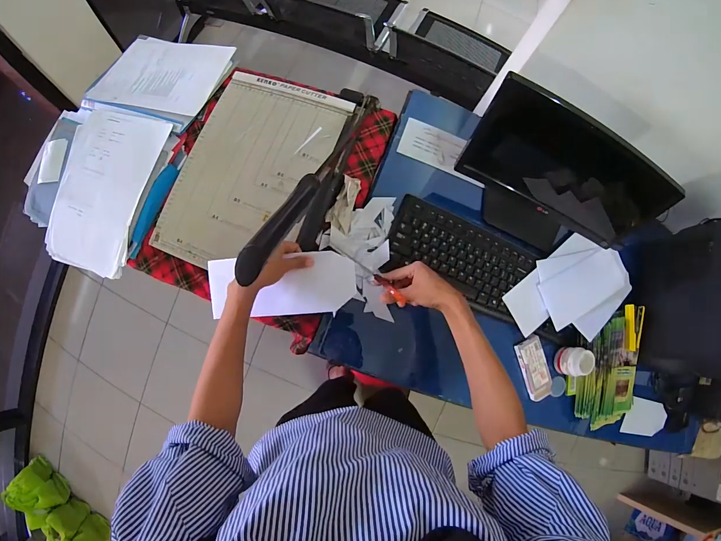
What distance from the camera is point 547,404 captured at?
2.096 ft

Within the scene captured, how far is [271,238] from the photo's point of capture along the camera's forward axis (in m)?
0.279

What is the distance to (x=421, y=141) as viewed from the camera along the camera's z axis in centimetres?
69.6

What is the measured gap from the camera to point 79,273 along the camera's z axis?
1.244 meters

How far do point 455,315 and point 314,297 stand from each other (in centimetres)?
22.5

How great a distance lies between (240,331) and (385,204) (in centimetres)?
36.4

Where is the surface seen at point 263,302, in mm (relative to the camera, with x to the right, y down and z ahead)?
(-161, 53, 575)

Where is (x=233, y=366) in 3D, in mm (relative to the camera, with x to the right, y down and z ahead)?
(-161, 123, 423)

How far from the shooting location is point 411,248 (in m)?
0.639

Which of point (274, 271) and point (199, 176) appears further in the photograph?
point (199, 176)

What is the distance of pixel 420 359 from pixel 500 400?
0.407 metres

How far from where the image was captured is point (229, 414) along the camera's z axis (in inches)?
15.76

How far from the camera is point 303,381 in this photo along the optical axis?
1.425 metres

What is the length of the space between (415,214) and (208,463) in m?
0.527

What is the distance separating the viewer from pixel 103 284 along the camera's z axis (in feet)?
4.222

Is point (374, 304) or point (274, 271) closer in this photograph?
point (274, 271)

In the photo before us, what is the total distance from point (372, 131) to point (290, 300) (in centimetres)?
38.5

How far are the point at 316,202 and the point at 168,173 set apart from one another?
1.026 feet

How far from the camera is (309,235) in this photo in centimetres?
60.9

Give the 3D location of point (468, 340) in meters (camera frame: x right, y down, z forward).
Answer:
(0.153, 0.100, 0.483)
